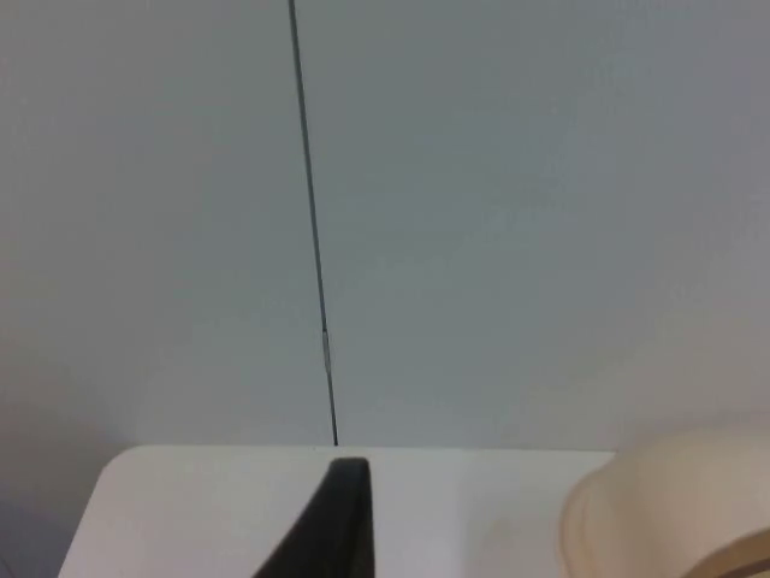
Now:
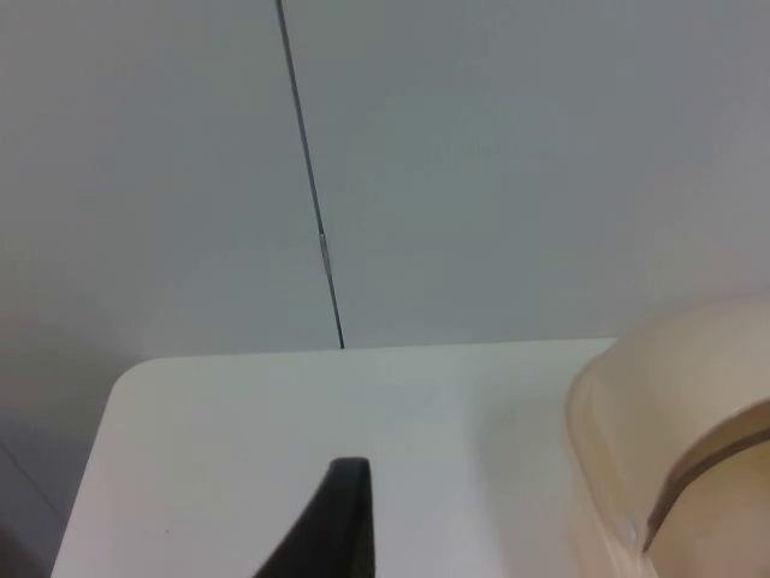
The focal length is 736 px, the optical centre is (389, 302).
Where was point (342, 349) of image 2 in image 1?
[336, 446]
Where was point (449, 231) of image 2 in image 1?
[450, 336]
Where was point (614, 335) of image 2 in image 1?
[609, 449]
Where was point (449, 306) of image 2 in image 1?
[446, 410]
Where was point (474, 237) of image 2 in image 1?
[474, 344]
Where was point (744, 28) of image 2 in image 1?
[739, 165]
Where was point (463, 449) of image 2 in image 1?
[453, 560]
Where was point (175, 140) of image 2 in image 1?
[191, 234]
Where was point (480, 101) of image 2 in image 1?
[486, 217]
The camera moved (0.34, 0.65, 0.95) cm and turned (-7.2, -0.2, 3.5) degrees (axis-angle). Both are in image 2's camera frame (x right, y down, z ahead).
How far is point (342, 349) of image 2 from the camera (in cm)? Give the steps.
In image 1: (336, 446)
Lens distortion: small
With the camera's turn undone = (336, 446) rotated by (7.2, 0.2, -3.5) degrees = (345, 355)
Shift in y = 355 - 349 = 6 px, too small to triangulate
Depth by eye ≈ 70.5 cm
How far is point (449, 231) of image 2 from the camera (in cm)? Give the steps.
In image 1: (450, 336)
Lens distortion: small
With the camera's turn undone = (450, 336) rotated by (7.2, 0.2, -3.5) degrees = (452, 240)
Shift in y = 240 - 231 = 9 px, too small to triangulate
Depth by eye ≈ 59.1 cm
